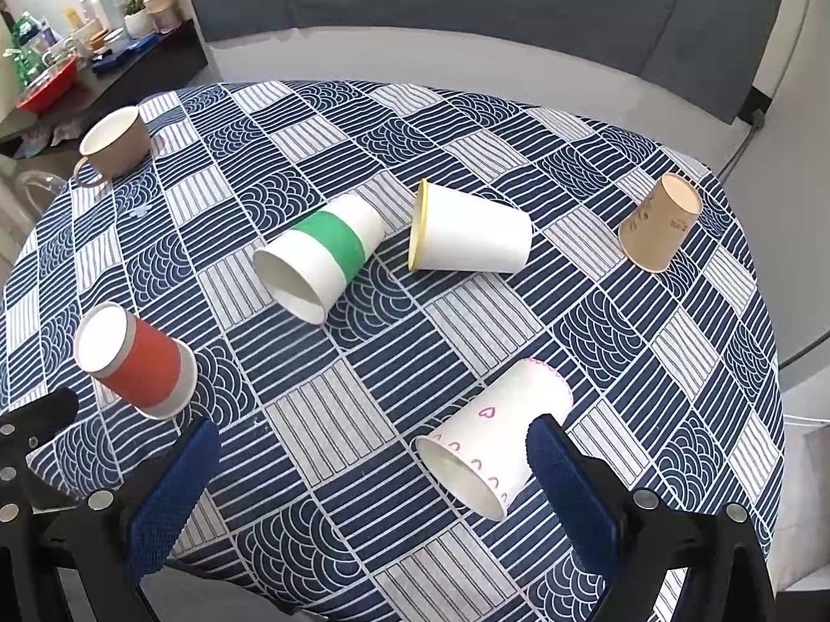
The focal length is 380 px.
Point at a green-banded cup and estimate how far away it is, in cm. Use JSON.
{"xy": [323, 257], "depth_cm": 26.1}
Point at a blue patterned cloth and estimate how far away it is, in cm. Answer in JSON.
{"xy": [432, 347], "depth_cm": 29.0}
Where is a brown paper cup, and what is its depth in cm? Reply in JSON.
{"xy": [661, 223], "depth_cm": 26.2}
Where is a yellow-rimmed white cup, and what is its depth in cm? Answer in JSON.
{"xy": [472, 239], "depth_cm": 27.1}
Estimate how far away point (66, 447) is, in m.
0.260
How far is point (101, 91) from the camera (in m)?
0.478
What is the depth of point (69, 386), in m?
0.290
